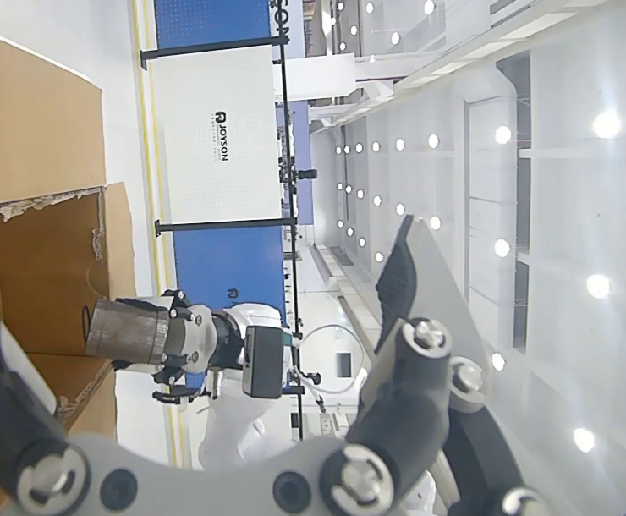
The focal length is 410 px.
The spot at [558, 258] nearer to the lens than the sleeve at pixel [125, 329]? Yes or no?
No
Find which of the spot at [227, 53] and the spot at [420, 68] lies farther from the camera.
The spot at [420, 68]
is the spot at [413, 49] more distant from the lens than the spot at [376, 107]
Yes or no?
No
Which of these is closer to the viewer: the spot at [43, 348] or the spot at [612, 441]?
The spot at [43, 348]
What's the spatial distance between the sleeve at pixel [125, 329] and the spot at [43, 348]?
About 0.8 ft
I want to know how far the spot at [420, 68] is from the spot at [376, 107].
About 5.7 ft
